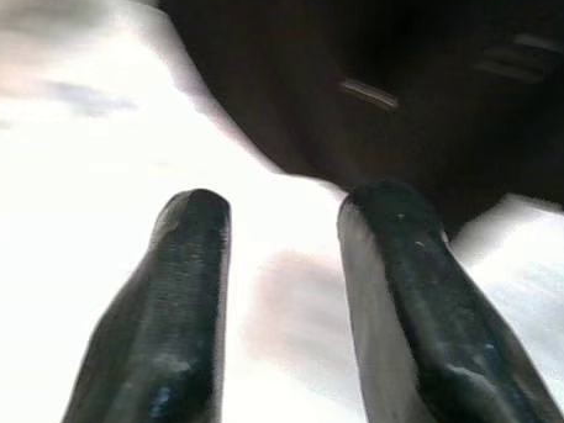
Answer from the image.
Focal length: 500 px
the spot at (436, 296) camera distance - 6 cm.
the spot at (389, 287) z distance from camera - 7 cm.
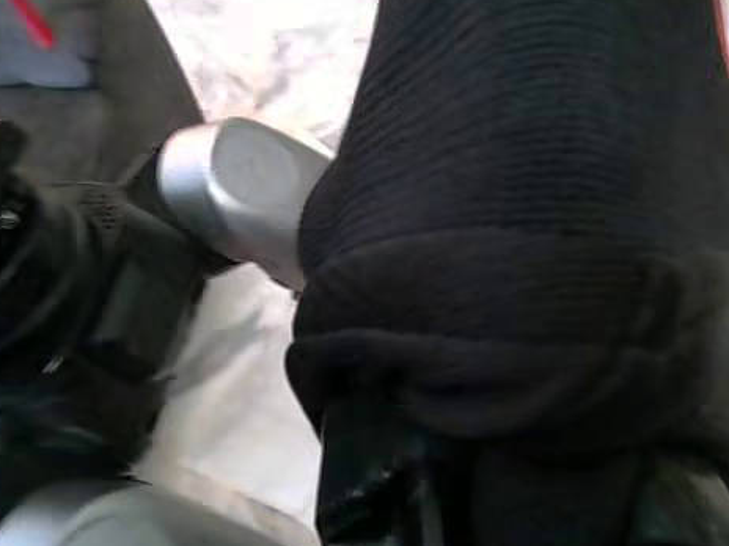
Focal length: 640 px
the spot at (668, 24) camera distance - 9 cm.
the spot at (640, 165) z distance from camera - 8 cm.
